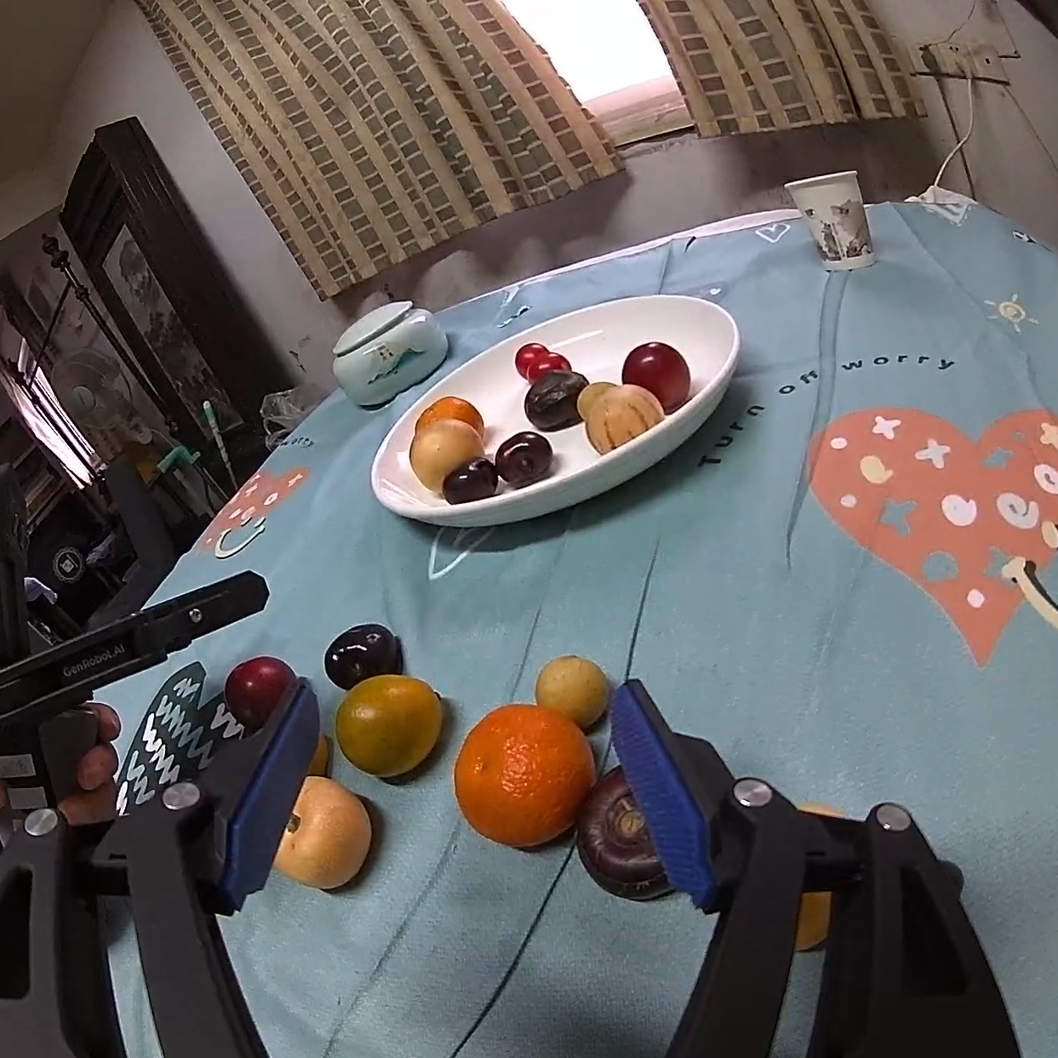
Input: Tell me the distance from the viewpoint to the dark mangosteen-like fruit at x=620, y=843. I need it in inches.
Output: 4.7 in
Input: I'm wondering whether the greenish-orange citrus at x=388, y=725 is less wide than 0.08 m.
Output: Yep
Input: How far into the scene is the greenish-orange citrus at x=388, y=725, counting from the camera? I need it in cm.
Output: 17.9 cm
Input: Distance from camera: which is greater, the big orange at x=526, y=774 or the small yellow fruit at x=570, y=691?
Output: The small yellow fruit
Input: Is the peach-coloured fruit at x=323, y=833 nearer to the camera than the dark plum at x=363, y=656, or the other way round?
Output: The peach-coloured fruit
